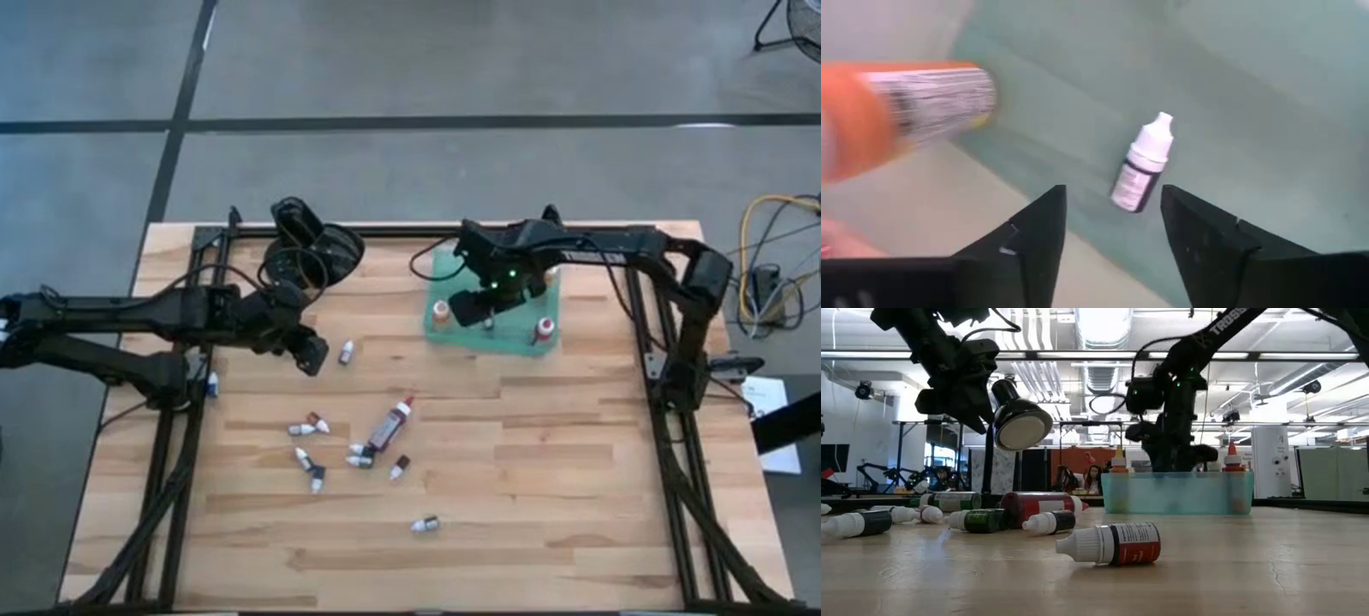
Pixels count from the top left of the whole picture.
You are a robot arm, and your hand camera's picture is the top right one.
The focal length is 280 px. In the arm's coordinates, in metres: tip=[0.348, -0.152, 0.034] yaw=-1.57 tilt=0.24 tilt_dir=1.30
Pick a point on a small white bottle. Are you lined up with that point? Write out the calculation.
Small white bottle: pixel (1139, 165)
Going straight down, the gripper lands at: (1128, 178)
Gap right in the picture ≈ 0.005 m
Gap up in the picture ≈ 0.007 m
Picture right, in the arm's axes = (cos(yaw), sin(yaw)) = (cos(-1.57), sin(-1.57)) = (0.001, -1.000)
Picture up, in the arm's axes = (-sin(yaw), cos(yaw)) = (1.000, 0.001)
Move = gap right × picture right + gap up × picture up = 0.005 × (0.001, -1.000) + 0.007 × (1.000, 0.001) = (0.007, -0.005) m
Goal = tip + move = (0.348, -0.152) + (0.007, -0.005) = (0.355, -0.157) m
Length of the move = √(0.007² + (-0.005)²) = 0.009 m
Lined up (within 0.02 m)? 0.009 < 0.02, so yes
